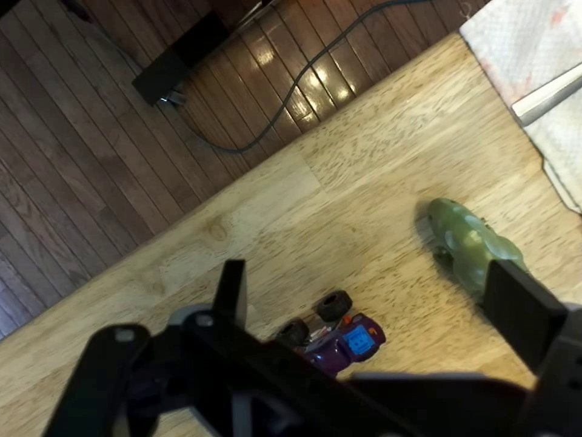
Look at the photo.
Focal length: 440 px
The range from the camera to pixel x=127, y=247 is 128.8 centimetres.
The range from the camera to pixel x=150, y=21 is 115.7 centimetres.
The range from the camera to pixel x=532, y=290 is 13.2 centimetres.
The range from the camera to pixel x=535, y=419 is 7.4 centimetres.
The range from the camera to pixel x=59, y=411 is 8.3 centimetres.
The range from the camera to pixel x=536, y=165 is 33.1 centimetres.
